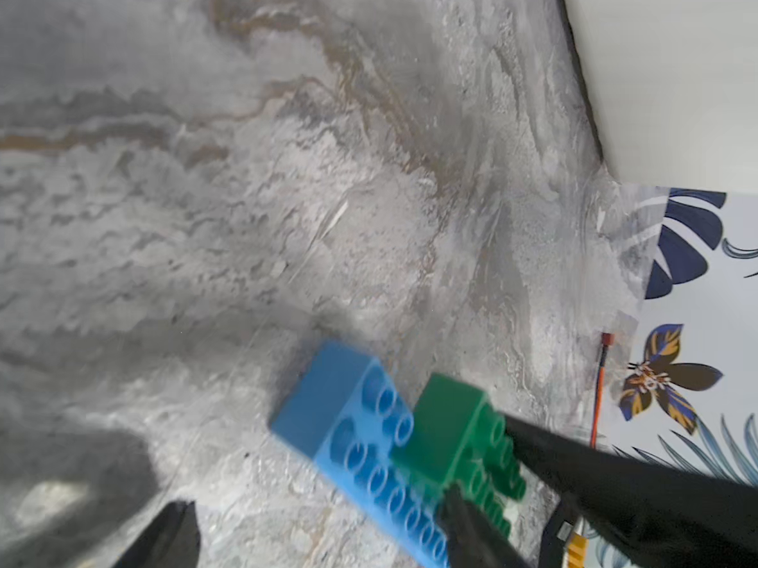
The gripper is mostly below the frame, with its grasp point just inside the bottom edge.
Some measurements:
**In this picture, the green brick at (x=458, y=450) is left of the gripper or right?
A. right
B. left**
A

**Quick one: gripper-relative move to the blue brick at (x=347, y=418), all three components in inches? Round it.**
Right: 0 inches; up: 0 inches; forward: 1 inch.

